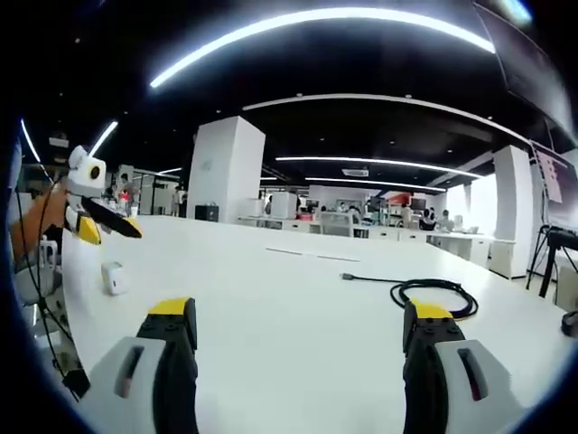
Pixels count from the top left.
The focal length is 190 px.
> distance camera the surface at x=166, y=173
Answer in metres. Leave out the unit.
5.44
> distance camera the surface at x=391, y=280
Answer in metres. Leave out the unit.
0.34
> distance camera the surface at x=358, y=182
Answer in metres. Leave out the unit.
5.38
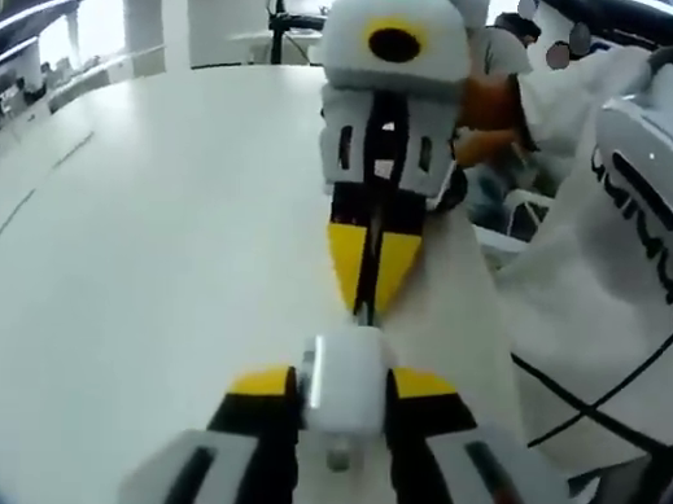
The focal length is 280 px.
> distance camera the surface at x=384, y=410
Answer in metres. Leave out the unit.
0.09
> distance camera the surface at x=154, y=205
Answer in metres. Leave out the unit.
0.21
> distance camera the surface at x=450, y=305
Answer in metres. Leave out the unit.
0.17
